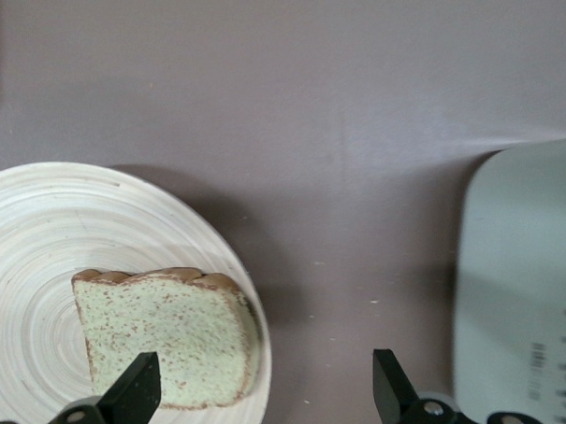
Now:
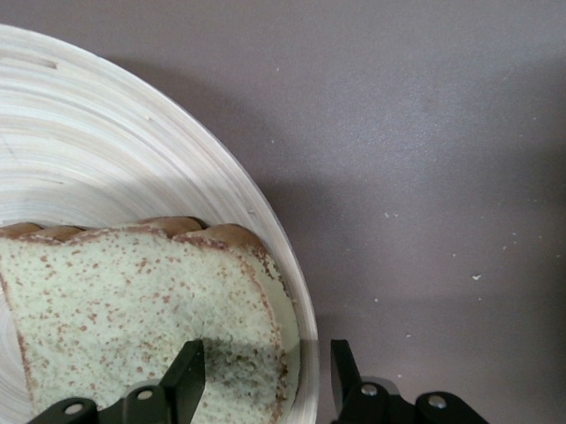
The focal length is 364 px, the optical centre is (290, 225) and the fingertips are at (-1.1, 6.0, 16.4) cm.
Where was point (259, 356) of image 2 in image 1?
[234, 350]
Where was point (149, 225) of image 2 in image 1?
[171, 275]
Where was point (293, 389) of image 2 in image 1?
[254, 369]
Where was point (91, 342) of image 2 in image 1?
[133, 344]
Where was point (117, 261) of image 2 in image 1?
[151, 295]
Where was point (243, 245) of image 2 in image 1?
[225, 287]
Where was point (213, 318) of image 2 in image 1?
[208, 329]
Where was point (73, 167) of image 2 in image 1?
[122, 237]
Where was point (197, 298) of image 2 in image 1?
[199, 317]
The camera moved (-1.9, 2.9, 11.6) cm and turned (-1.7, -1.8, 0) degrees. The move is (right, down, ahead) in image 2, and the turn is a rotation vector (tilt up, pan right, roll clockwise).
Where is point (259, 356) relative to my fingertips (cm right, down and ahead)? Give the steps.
Same point in image 1: (234, 350)
Lens distortion: small
Corrected for the turn = (234, 350) rotated by (1.7, 1.8, 0) degrees = (246, 338)
Shift in y = 338 - 356 = -18 px
Pixels from centre = 338 - 225 = 113 px
Depth = (focal length * move down - pixels from centre * move ahead) / shift = (364 * 2.9 - 113 * 11.6) / (-18) = (1055.6 - 1310.8) / (-18) = -255.2 / (-18) = 14.2 cm
Right of the camera = (x - centre x) * depth / focal length = (259 - 290) * 14.2 / 364 = -1.2 cm
Down from the camera = (y - centre y) * depth / focal length = (356 - 225) * 14.2 / 364 = 5.1 cm
From the fingertips = (right, down, depth) - fingertips = (-1.2, 5.1, 14.2) - (-1.1, 6.0, 16.4) = (-0.1, -0.9, -2.2) cm
Is that point where the fingertips would close? maybe
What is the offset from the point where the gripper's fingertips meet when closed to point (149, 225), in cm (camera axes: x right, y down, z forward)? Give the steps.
Same point in image 1: (171, 275)
Lens distortion: small
Corrected for the turn = (171, 275) rotated by (1.7, 1.8, 0) degrees = (184, 264)
Shift in y = 264 - 225 = 39 px
Pixels from centre = 264 - 225 = 39 px
Depth = (focal length * move down - pixels from centre * move ahead) / shift = (364 * 2.9 - 39 * 11.6) / 39 = (1055.6 - 452.4) / 39 = 603.2 / 39 = 15.5 cm
Right of the camera = (x - centre x) * depth / focal length = (149 - 290) * 15.5 / 364 = -6.0 cm
Down from the camera = (y - centre y) * depth / focal length = (225 - 225) * 15.5 / 364 = 0.0 cm
From the fingertips = (right, down, depth) - fingertips = (-6.0, 0.0, 15.5) - (-1.1, 6.0, 16.4) = (-4.9, -6.0, -0.9) cm
Is that point where the fingertips would close? no
